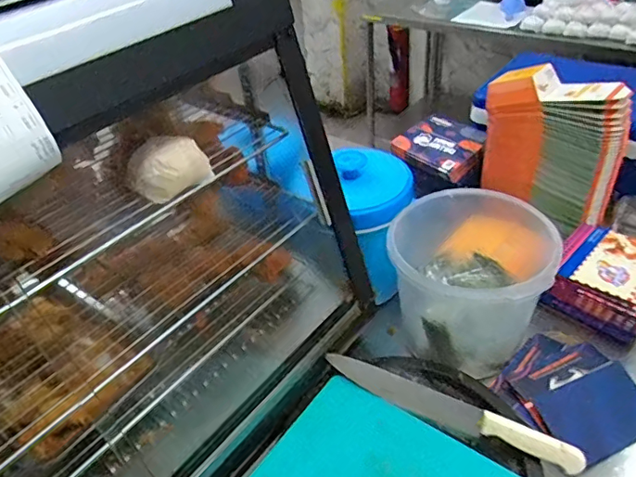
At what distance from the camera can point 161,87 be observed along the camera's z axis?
2.310 ft

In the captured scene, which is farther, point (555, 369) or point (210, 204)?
point (210, 204)

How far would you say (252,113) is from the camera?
777 millimetres

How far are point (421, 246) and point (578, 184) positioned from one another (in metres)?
0.337

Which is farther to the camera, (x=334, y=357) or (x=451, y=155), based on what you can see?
(x=451, y=155)

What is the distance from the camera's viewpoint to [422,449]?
2.336 ft

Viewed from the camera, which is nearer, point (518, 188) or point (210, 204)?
point (210, 204)

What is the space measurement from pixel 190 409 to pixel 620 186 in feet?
3.197

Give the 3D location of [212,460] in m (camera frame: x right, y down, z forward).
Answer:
(-0.142, 0.300, 0.703)

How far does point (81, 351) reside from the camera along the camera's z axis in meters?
0.765

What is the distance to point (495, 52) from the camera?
2.644 meters

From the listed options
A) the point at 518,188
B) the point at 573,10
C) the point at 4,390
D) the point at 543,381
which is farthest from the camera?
the point at 573,10

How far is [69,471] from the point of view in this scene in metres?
0.673

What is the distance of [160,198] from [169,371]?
0.286 m

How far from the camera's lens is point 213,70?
70.6cm

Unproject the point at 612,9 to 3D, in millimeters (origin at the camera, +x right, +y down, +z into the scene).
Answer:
(1035, -803, 1827)

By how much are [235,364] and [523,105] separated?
0.696m

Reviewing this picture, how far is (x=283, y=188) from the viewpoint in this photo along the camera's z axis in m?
0.823

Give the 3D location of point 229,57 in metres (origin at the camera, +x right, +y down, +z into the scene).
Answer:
(-0.118, -0.242, 0.694)

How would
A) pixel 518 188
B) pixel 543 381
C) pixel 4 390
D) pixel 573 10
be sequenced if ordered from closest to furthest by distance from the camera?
pixel 4 390, pixel 543 381, pixel 518 188, pixel 573 10

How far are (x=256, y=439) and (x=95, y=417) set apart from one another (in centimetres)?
21.7

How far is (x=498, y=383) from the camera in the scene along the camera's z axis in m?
0.820

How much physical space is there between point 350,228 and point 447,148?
441 mm
